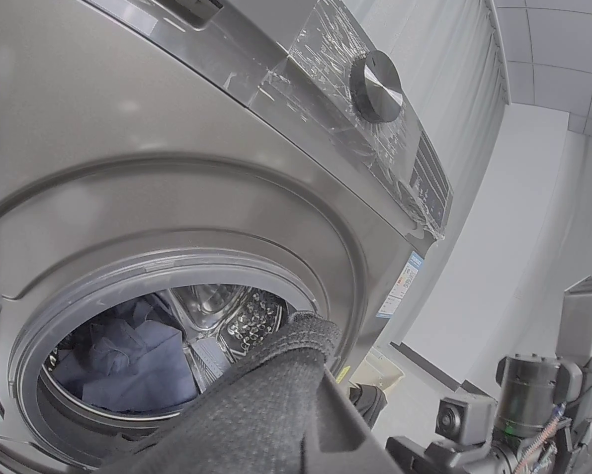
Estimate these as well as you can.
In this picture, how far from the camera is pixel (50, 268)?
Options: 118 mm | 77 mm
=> 118 mm
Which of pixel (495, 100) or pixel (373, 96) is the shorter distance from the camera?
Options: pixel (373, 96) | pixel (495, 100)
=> pixel (373, 96)
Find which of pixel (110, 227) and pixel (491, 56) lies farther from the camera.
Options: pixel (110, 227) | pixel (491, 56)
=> pixel (491, 56)
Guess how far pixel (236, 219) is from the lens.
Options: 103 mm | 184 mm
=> 184 mm
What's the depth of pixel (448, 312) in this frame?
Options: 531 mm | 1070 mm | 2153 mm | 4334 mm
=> 2153 mm
